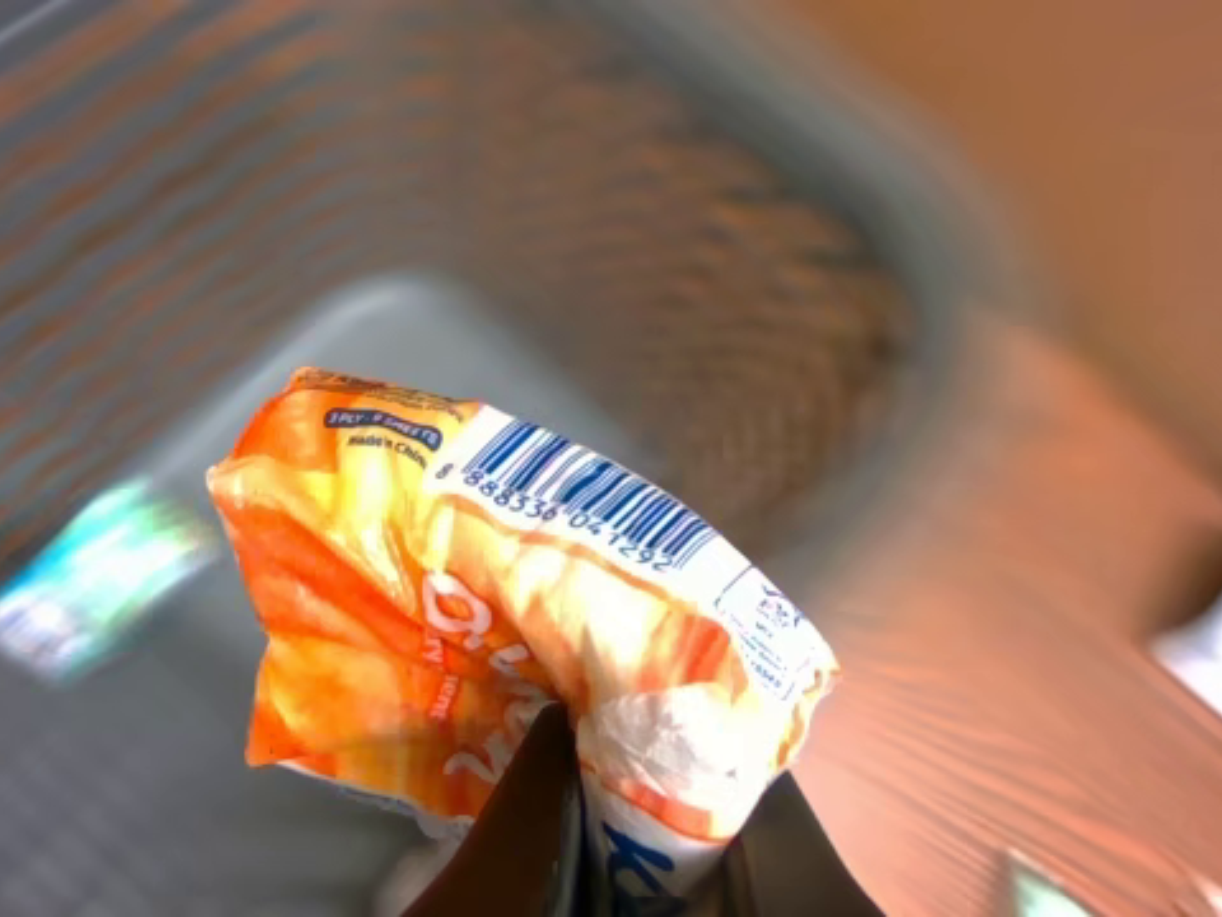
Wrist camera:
the depth move for the barcode at 535,467 to reach the pale green packet at 136,543, relative to the camera, is farther
direction to move the barcode at 535,467 to reach the pale green packet at 136,543, left or right: left
